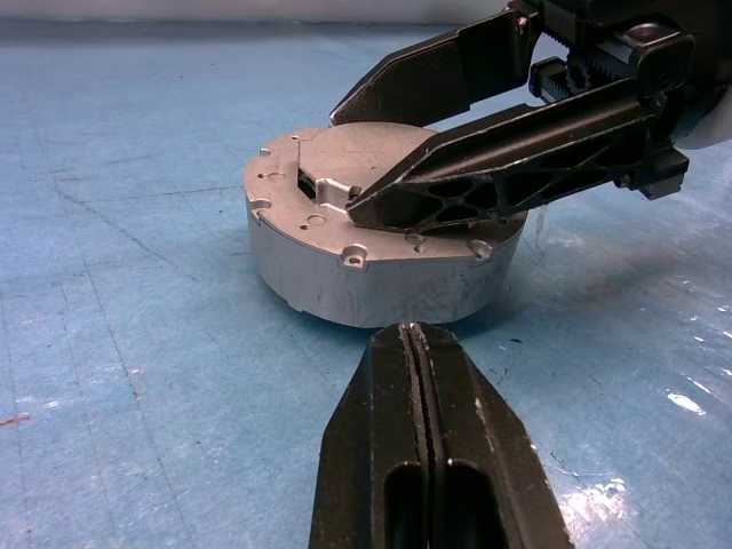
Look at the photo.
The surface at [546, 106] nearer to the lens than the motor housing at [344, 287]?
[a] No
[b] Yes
b
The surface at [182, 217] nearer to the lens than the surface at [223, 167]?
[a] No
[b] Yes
b
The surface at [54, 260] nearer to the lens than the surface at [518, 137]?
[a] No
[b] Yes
a
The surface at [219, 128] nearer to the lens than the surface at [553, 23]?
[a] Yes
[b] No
b
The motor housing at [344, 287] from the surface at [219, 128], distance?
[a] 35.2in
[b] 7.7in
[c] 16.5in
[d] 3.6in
b
